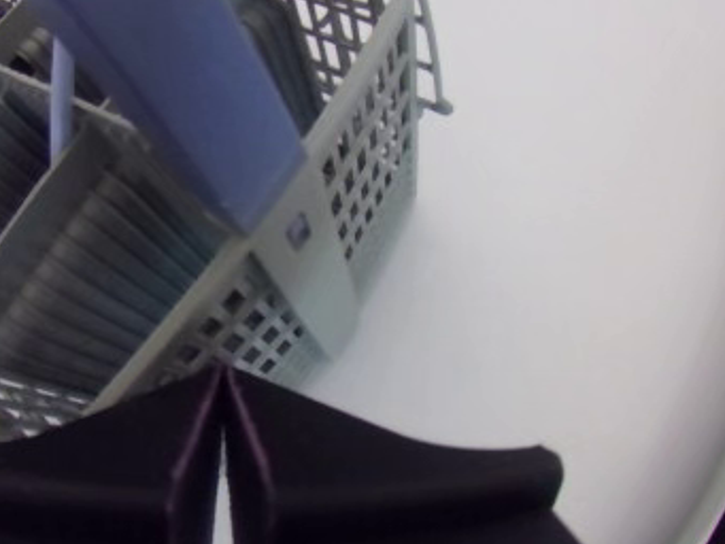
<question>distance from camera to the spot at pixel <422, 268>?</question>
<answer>roughly 198 millimeters</answer>
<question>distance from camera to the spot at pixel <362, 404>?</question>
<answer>roughly 179 millimeters</answer>
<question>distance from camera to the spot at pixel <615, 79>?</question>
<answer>roughly 224 millimeters</answer>
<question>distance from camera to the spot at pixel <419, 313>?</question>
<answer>roughly 191 millimeters</answer>
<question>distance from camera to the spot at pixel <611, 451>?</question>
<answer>roughly 162 millimeters</answer>
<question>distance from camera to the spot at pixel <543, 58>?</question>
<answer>roughly 233 millimeters</answer>
